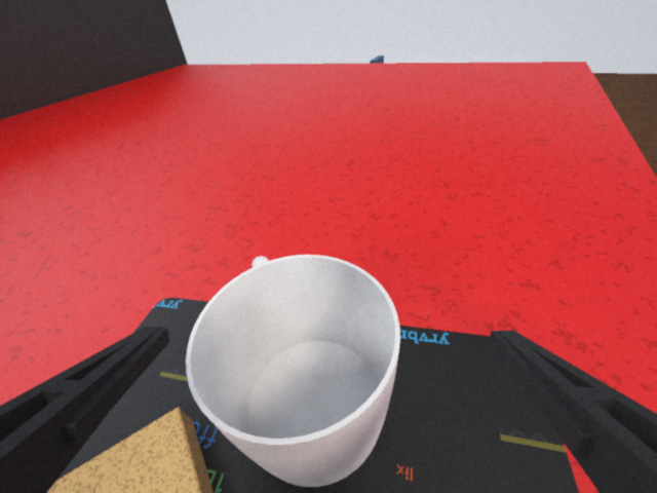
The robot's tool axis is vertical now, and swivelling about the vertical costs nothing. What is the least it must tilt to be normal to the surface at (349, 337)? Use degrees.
85

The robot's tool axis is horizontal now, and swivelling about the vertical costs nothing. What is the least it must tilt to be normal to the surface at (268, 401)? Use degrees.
90

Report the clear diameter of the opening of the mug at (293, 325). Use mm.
81

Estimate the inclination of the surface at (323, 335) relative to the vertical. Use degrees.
6

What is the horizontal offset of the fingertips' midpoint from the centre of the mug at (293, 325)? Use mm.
29

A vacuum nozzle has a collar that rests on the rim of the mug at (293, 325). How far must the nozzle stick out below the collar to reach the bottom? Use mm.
71

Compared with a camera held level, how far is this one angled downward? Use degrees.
41

